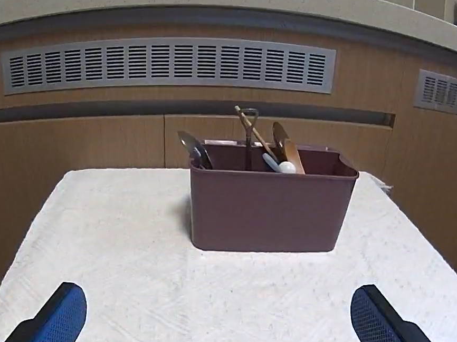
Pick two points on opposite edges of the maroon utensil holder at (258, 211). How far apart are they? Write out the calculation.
Actual size ≈ 17.8 cm
Edge pixels: (191, 194), (349, 202)
Size in the image = √((349 − 191)² + (202 − 194)²) = 158 px
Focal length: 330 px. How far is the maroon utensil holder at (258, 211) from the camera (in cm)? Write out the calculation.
Depth = focal length × actual size / size in the image = 330 × 17.8 / 158 = 37.2 cm
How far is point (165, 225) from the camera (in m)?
0.417
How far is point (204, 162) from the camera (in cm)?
37.0
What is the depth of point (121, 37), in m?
0.466
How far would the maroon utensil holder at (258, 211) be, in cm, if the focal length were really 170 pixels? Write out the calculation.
Depth = focal length × actual size / size in the image = 170 × 17.8 / 158 = 19.2 cm
